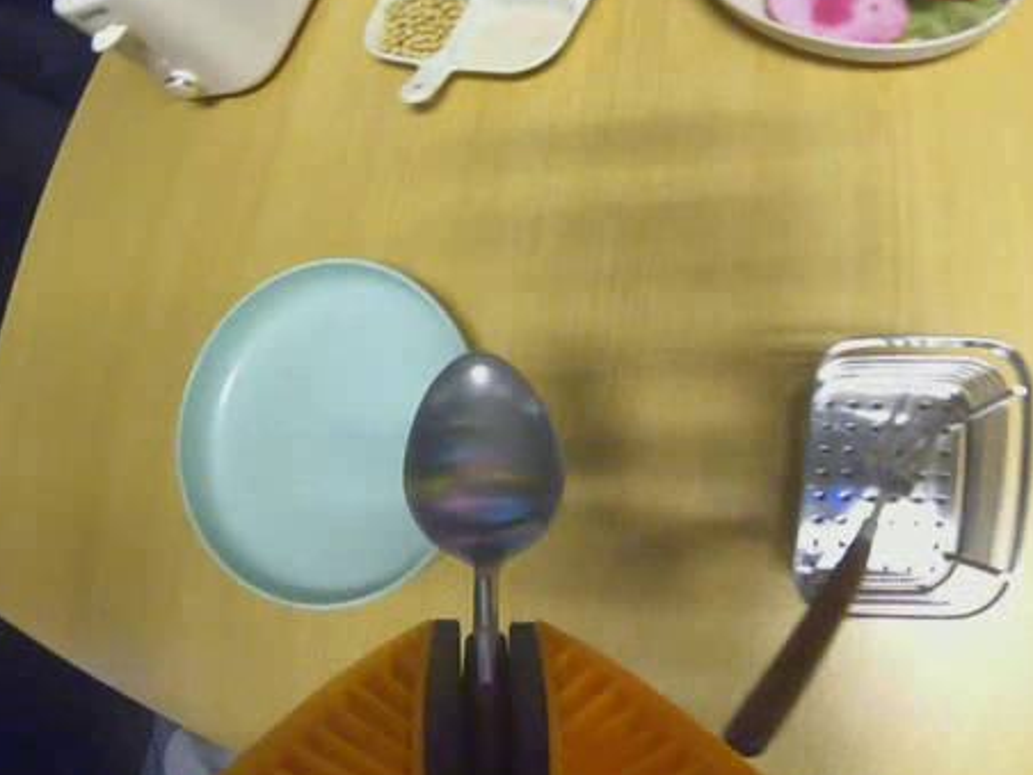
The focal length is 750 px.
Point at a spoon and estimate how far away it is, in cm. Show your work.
Pixel: (481, 444)
Edge pixels: (405, 491), (536, 538)
Span in the image = sqrt((536 - 405)**2 + (538 - 491)**2) = 139 px
True span ~ 2.9 cm
Distance = focal length * true span / span in the image = 750 * 2.9 / 139 = 15.6 cm
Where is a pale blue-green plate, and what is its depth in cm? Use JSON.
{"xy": [327, 353], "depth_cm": 41.6}
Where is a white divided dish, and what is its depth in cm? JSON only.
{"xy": [510, 33], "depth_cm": 43.3}
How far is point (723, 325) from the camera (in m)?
0.338
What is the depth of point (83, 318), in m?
0.542
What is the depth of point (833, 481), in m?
0.277
